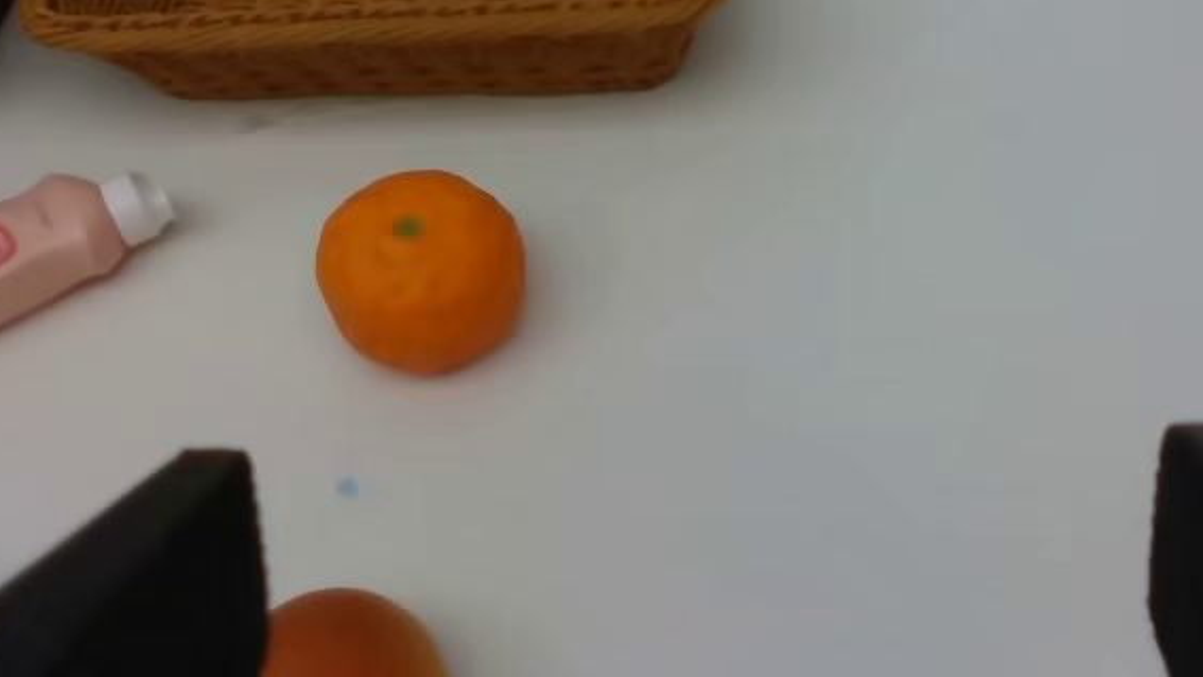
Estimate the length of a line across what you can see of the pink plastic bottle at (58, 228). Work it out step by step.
Actual size ≈ 4.1 cm
Opposite edges: (36, 185), (87, 284)
Apparent size = √((87 - 36)² + (284 - 185)²) = 111 px
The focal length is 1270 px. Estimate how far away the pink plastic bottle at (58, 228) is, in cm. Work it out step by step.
Depth = focal length · actual size / apparent size = 1270 · 4.1 / 111 = 46.9 cm
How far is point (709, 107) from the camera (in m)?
0.550
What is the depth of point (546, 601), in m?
0.398
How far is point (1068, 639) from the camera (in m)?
0.380
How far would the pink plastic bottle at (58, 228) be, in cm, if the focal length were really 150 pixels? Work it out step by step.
Depth = focal length · actual size / apparent size = 150 · 4.1 / 111 = 5.5 cm
